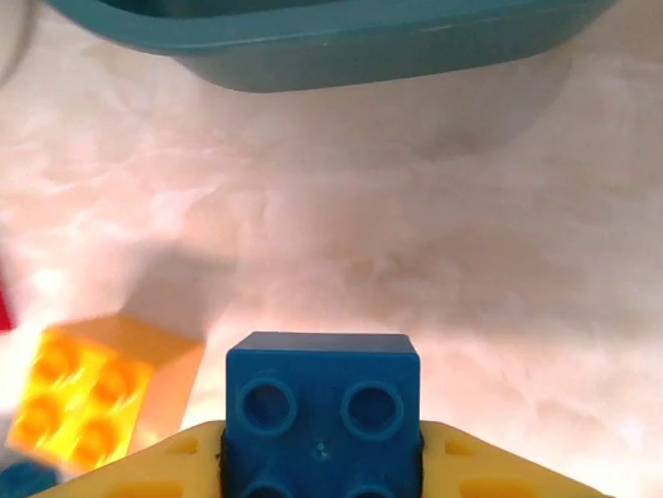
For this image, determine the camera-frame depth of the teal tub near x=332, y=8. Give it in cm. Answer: 8.9
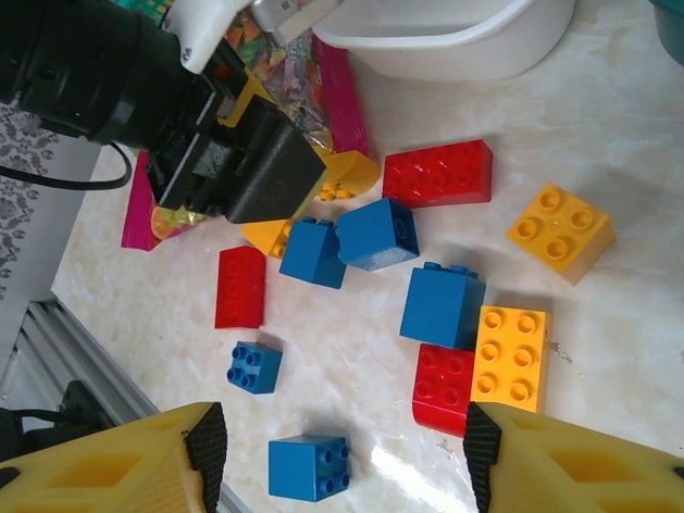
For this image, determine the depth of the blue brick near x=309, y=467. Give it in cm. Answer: 24.8
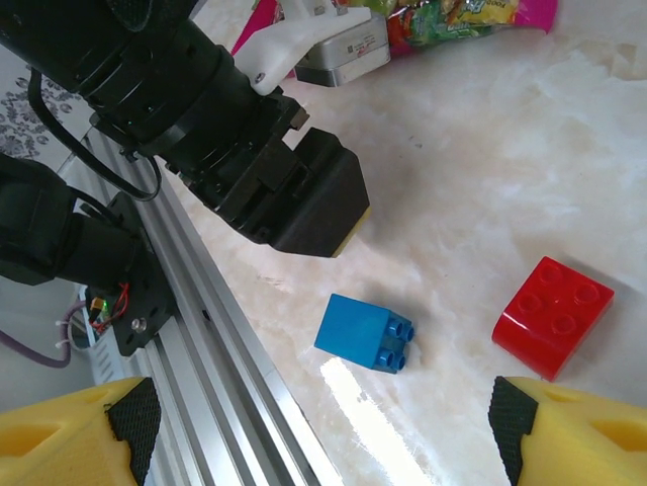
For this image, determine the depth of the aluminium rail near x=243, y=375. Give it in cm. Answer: 28.8
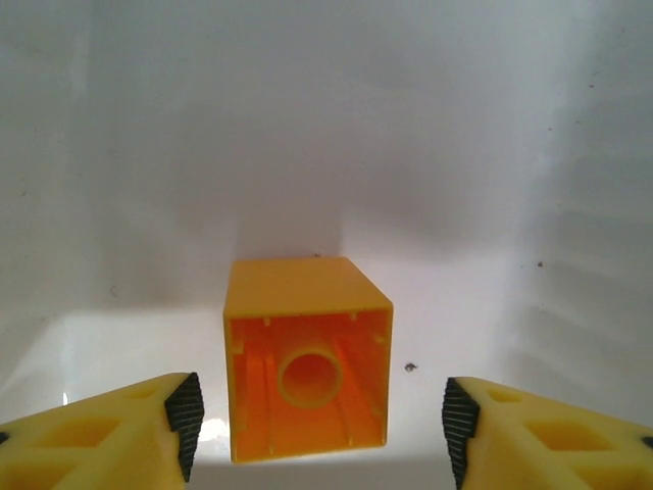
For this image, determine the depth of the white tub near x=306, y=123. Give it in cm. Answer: 10.7
